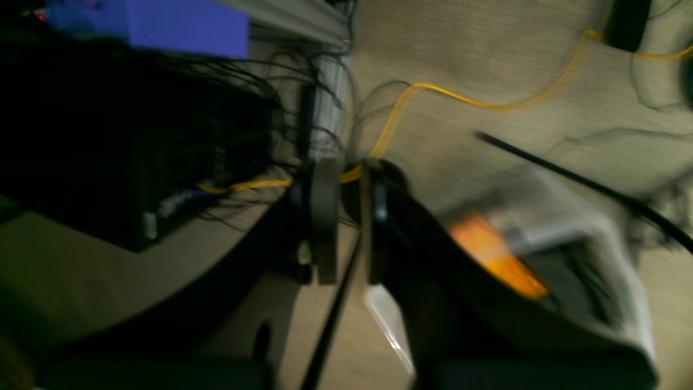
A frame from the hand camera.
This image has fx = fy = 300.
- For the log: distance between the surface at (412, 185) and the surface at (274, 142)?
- The 3D distance between the surface at (412, 185) and the surface at (274, 142) comes to 38 centimeters.
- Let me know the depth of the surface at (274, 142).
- Seen from the camera, the surface at (274, 142) lies at a depth of 78 centimeters.
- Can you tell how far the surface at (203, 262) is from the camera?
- In this image, the depth of the surface at (203, 262) is roughly 115 centimeters.
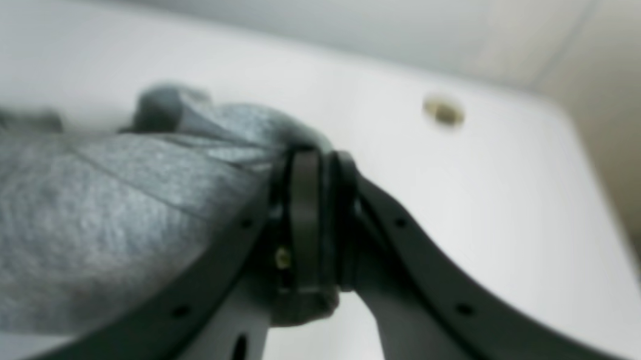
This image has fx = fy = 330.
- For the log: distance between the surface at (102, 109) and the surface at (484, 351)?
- The 3D distance between the surface at (102, 109) and the surface at (484, 351) comes to 43 centimeters.
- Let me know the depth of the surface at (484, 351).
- Seen from the camera, the surface at (484, 351) lies at a depth of 5 centimeters.
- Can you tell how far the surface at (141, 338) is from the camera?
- In this image, the depth of the surface at (141, 338) is roughly 5 centimeters.
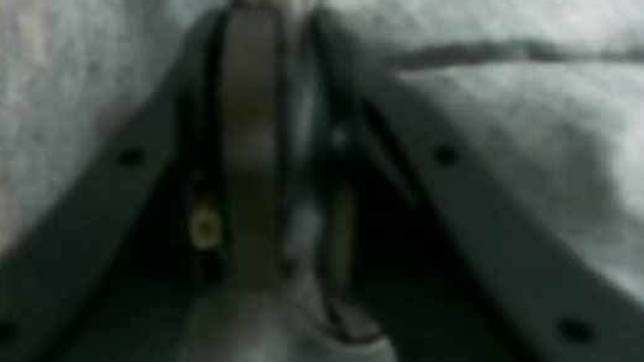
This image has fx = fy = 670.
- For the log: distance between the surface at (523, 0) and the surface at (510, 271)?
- The 3D distance between the surface at (523, 0) and the surface at (510, 271) comes to 7 centimeters.
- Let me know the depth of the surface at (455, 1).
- Seen from the camera, the surface at (455, 1) lies at a depth of 12 centimeters.
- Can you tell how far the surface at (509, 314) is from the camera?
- In this image, the depth of the surface at (509, 314) is roughly 6 centimeters.
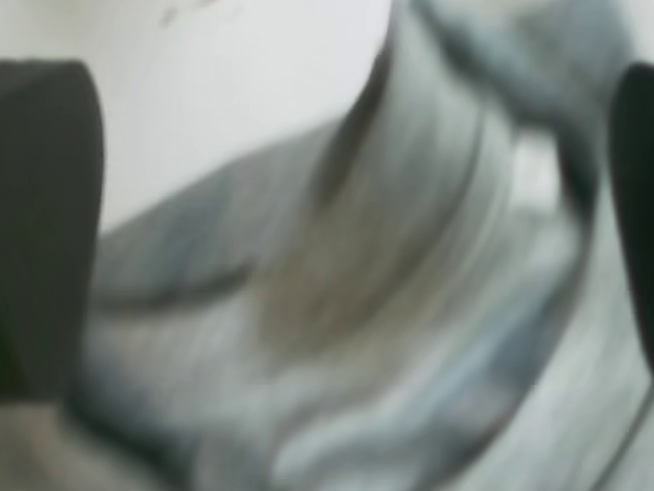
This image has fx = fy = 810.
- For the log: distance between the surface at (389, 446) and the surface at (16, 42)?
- The 3D distance between the surface at (389, 446) and the surface at (16, 42) comes to 19 centimeters.
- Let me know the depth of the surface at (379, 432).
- Seen from the camera, the surface at (379, 432) lies at a depth of 22 centimeters.
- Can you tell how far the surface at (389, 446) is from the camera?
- In this image, the depth of the surface at (389, 446) is roughly 22 centimeters.
